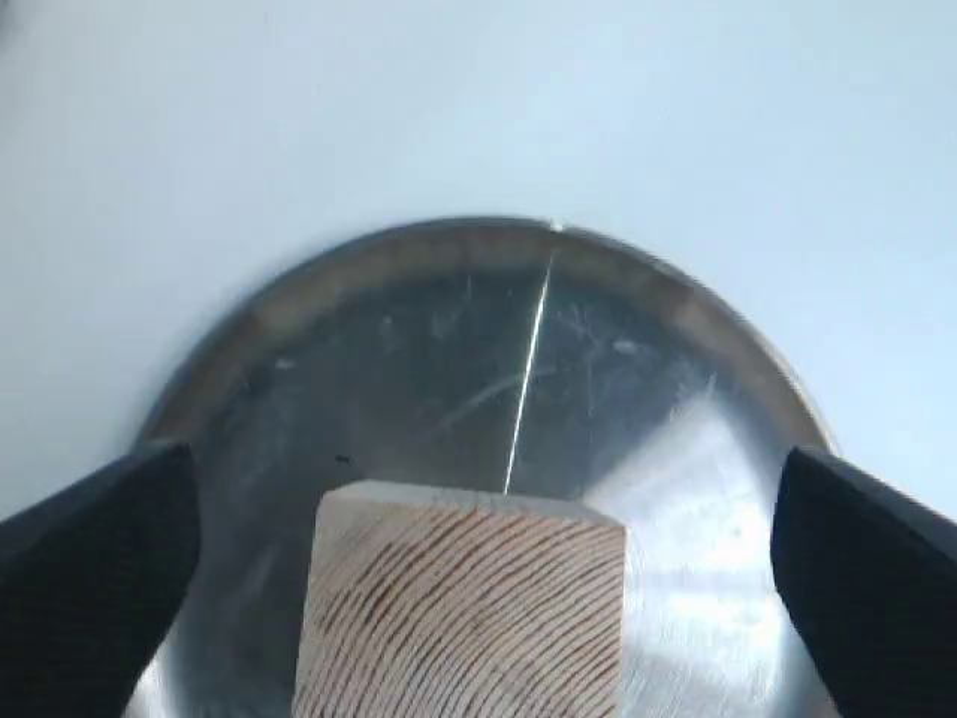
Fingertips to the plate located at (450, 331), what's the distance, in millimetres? 159 mm
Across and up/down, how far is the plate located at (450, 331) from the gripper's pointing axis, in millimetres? left: 10 mm, then down: 23 mm
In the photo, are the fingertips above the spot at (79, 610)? yes
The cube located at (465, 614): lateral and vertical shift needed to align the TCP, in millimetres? left: 4 mm, then down: 60 mm
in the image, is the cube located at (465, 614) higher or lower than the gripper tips lower
